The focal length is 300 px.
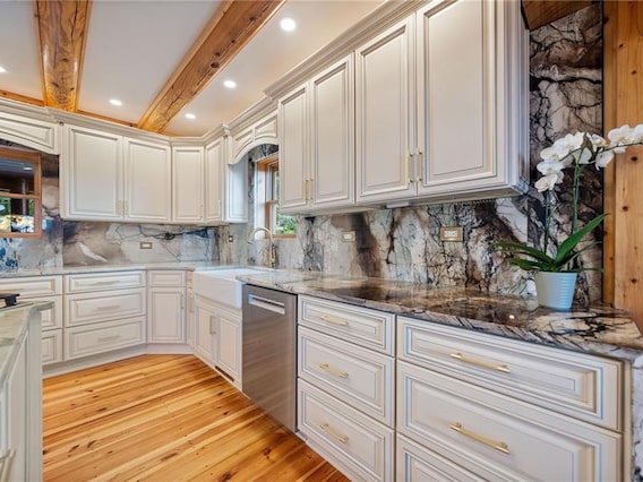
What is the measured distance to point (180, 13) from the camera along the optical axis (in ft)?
6.11

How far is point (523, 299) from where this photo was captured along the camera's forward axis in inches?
51.8

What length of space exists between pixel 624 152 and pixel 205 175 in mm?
3535

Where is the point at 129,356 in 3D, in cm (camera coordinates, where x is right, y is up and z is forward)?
(-194, -118, 306)

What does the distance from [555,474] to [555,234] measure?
93cm

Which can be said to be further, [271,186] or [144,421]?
[271,186]

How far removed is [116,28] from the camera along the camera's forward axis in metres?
2.02

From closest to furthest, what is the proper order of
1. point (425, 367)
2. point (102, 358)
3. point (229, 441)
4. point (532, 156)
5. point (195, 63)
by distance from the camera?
point (425, 367), point (532, 156), point (229, 441), point (195, 63), point (102, 358)

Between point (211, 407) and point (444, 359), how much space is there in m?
1.80

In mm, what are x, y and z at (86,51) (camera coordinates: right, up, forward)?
(-1737, 1408, 2244)

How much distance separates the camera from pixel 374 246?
2051 mm

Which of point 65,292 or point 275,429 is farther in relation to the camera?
point 65,292

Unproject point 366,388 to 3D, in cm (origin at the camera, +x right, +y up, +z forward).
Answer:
(20, -66, 131)

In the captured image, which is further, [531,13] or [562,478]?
[531,13]

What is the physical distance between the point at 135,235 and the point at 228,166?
4.90 feet

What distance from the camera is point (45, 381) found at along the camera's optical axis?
101 inches

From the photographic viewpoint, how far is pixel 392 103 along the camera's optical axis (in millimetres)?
1548

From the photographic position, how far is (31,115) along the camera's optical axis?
2.79 meters

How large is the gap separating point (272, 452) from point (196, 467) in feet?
1.28

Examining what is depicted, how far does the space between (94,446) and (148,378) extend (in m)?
0.87

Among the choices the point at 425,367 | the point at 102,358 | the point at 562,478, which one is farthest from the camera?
the point at 102,358

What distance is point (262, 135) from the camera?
8.91 ft

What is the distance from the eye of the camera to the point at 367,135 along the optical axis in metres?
1.68
